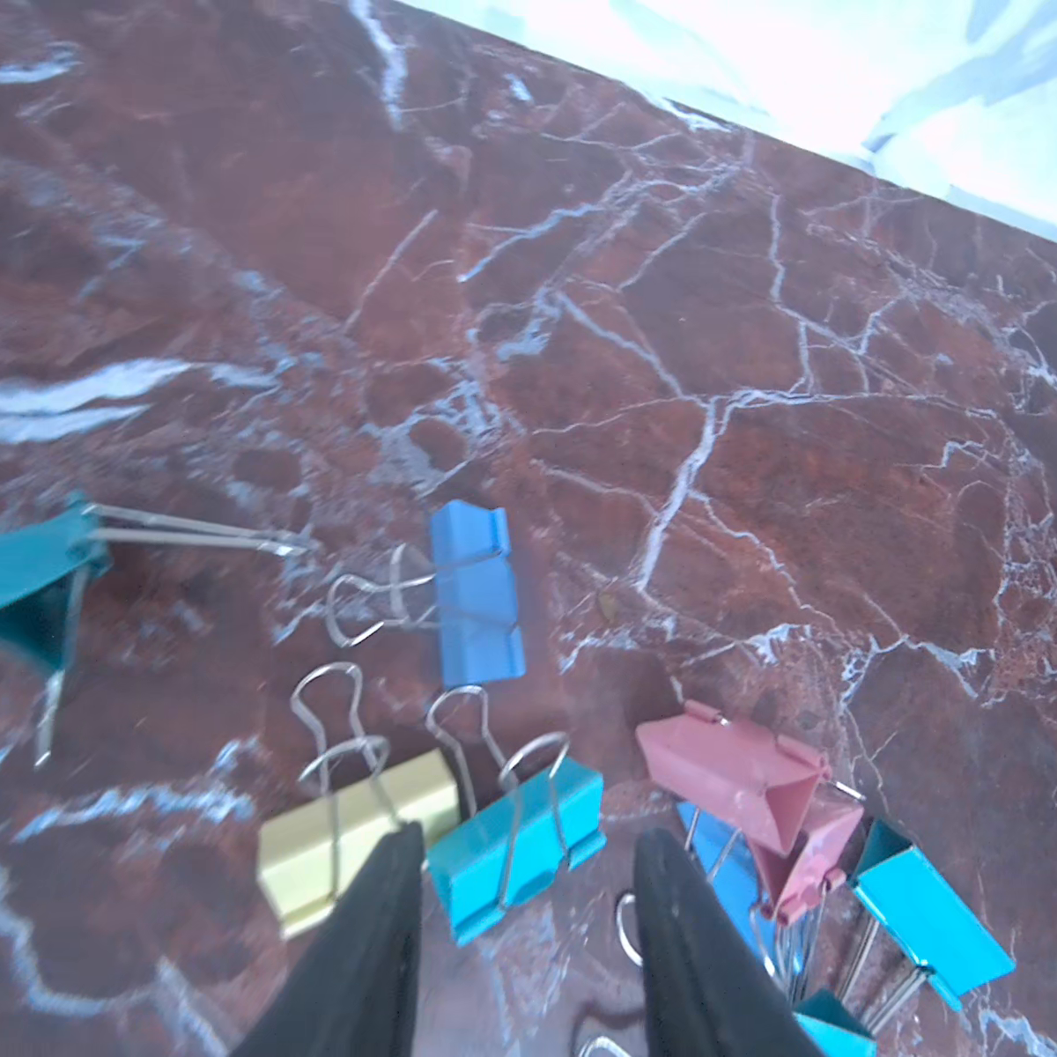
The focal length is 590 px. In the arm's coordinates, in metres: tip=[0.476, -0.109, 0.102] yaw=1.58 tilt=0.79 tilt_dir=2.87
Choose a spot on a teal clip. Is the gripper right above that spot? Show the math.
Teal clip: pixel (513, 846)
Where the gripper would land: (456, 800)
Error right in the image ≈ 0.014 m
Error up in the image ≈ -0.010 m
Image right, in the arm's axes = (cos(yaw), sin(yaw)) = (cos(1.58), sin(1.58)) = (-0.009, 1.000)
Image up, in the arm's axes = (-sin(yaw), cos(yaw)) = (-1.000, -0.009)
Move = error right × image right + error up × image up = 0.014 × (-0.009, 1.000) + (-0.010) × (-1.000, -0.009) = (0.010, 0.014) m
Goal = tip + move = (0.476, -0.109) + (0.010, 0.014) = (0.486, -0.095) m
Length of the move = √(0.010² + 0.014²) = 0.017 m
Lined up (within 0.02 m)? 0.017 < 0.02, so yes
